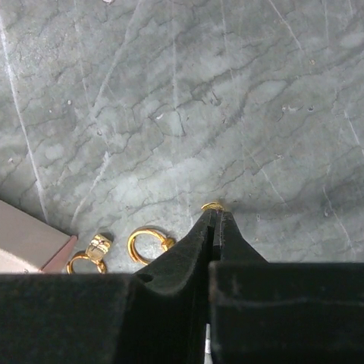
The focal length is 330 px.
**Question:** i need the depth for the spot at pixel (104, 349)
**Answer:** 3 cm.

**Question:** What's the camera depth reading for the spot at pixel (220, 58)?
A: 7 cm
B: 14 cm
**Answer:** B

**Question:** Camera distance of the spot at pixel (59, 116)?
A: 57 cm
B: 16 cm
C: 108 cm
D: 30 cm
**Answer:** B

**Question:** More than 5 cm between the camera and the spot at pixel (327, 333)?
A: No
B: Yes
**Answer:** A

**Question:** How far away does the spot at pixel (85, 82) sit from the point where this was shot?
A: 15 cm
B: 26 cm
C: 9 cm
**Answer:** A

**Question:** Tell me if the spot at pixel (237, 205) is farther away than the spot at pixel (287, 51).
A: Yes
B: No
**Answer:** A

